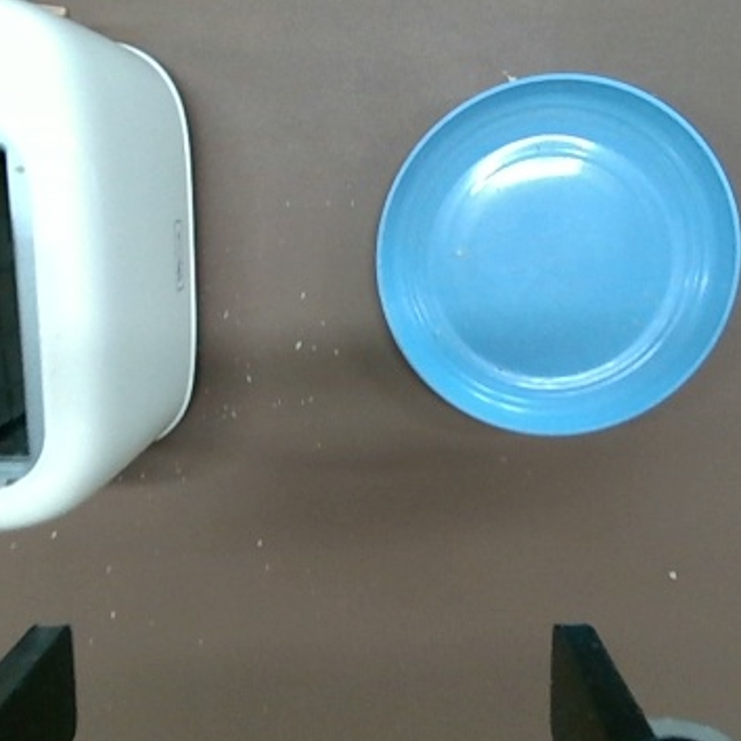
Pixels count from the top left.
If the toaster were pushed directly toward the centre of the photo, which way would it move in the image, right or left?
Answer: Right
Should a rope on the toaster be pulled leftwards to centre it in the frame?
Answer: No
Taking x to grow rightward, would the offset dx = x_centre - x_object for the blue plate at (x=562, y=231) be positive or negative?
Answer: Negative
